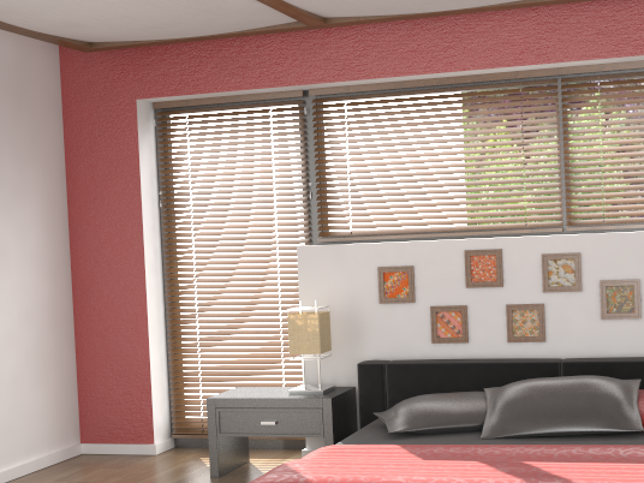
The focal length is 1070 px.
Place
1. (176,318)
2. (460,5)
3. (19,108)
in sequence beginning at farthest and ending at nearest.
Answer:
(176,318), (19,108), (460,5)

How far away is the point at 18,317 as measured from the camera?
605 cm

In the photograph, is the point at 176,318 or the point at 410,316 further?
the point at 176,318

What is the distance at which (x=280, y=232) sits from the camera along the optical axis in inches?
246

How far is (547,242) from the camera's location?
5466mm

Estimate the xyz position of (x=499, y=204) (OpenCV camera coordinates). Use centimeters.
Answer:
(99, -20, 589)

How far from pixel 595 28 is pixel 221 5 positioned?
1920 mm

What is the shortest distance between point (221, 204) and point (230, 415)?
4.50ft

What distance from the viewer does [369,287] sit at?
580 centimetres

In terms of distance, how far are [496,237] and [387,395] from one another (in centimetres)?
108

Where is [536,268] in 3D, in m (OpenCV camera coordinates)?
(1.12, 0.14, 5.49)

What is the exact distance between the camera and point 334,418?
545 centimetres

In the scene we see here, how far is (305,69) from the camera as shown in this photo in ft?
19.7

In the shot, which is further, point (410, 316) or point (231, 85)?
point (231, 85)

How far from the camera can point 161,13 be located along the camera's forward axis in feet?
16.8

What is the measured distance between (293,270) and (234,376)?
764 mm

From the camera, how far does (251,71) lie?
6.12 metres

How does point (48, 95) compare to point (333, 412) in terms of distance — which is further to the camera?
point (48, 95)

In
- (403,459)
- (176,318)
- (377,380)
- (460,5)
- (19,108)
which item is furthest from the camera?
(176,318)

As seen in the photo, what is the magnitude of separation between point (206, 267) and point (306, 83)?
50.6 inches

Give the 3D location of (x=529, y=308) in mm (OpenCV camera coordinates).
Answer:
(1081, 348, 5493)

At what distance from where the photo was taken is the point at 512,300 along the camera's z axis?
5.53 meters

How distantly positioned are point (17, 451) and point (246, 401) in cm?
138
